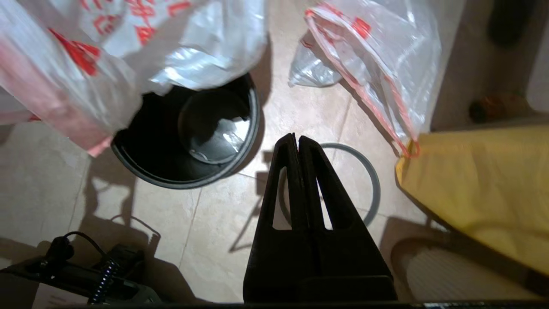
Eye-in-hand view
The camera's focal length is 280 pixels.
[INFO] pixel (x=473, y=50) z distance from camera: 67.4 cm.
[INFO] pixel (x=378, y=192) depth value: 68.5 cm.
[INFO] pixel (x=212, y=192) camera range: 69.6 cm.
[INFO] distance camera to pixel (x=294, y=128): 68.9 cm.
